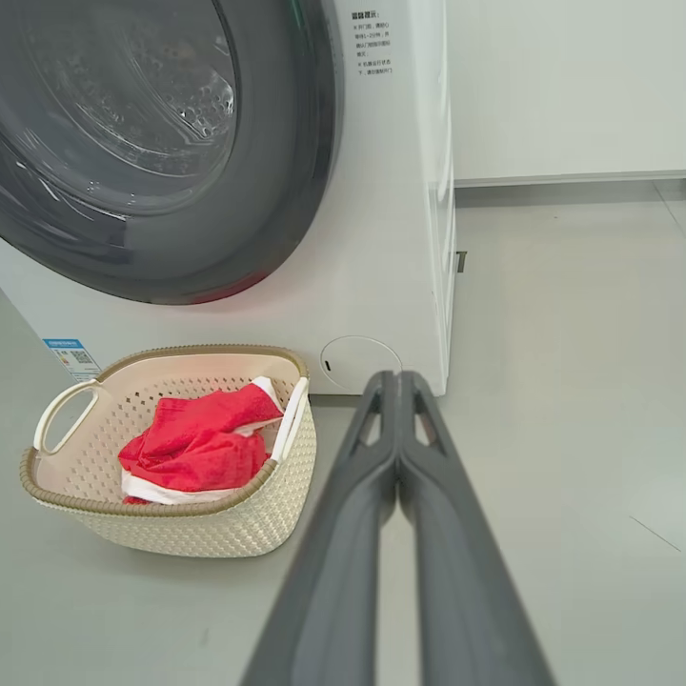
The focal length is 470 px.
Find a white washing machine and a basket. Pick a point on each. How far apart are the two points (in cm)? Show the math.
White washing machine: pixel (185, 146), depth: about 48.7 cm
Basket: pixel (232, 527), depth: about 47.6 cm
Offset in the image plane: about 39.6 cm
Depth offset = 48.7 - 47.6 = 1.1 cm
Distance = sqrt(offset in the image plane^2 + depth offset^2) = sqrt(39.6^2 + 1.1^2) = 39.6 cm
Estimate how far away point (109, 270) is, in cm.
52.3
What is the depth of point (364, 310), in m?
0.559
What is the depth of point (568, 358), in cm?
71.8
